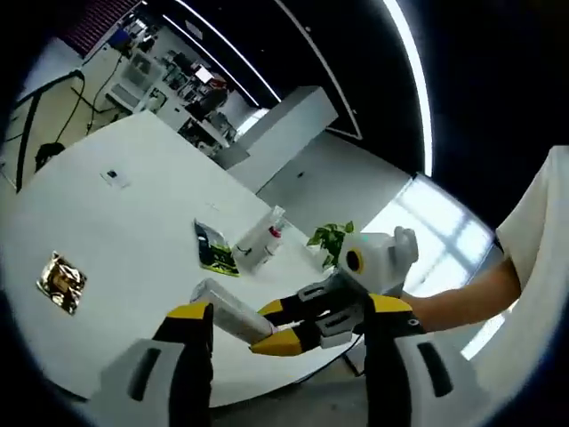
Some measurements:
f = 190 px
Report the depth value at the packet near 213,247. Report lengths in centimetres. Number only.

43.4

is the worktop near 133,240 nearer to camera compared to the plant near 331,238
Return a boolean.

True

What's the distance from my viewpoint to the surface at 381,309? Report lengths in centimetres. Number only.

8.4

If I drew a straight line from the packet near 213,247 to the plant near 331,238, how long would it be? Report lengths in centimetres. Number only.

86.8

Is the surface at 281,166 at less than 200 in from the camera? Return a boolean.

True

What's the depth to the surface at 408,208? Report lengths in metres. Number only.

2.411

